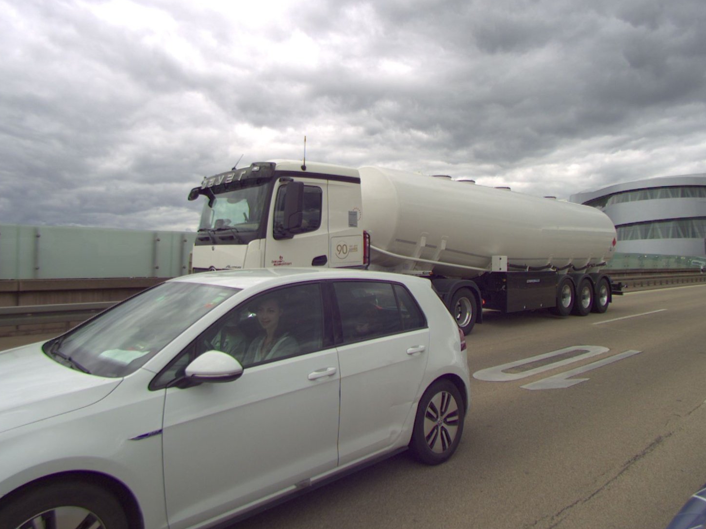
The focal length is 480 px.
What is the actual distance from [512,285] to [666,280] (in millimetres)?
27902

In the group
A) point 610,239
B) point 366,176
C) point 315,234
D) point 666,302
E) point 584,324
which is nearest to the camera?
point 315,234

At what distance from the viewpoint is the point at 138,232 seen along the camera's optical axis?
10.1 m

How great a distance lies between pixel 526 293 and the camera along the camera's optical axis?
465 inches

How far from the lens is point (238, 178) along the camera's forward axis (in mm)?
7827

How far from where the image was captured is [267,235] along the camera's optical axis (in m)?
6.97

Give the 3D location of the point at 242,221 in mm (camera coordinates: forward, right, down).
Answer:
(7475, -1751, -649)

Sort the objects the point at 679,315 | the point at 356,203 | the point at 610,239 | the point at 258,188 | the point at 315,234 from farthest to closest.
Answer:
the point at 610,239
the point at 679,315
the point at 258,188
the point at 356,203
the point at 315,234

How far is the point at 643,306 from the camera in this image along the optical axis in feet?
54.6

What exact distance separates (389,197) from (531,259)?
16.5ft

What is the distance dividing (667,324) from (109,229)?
42.6 feet

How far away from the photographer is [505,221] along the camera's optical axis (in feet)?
37.4

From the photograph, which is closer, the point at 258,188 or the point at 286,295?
the point at 286,295

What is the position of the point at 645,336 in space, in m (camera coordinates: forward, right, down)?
(10.14, 5.86, 1.39)

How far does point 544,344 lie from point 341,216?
4.37 metres

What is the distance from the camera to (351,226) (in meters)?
8.00

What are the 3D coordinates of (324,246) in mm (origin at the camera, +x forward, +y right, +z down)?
(7578, -448, -279)

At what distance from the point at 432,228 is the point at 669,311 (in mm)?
9721

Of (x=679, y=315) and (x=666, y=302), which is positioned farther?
(x=666, y=302)

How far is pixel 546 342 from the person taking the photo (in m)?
9.23

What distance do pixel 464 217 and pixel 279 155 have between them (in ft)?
15.9

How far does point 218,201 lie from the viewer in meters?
8.44

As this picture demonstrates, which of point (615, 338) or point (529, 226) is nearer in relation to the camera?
point (615, 338)
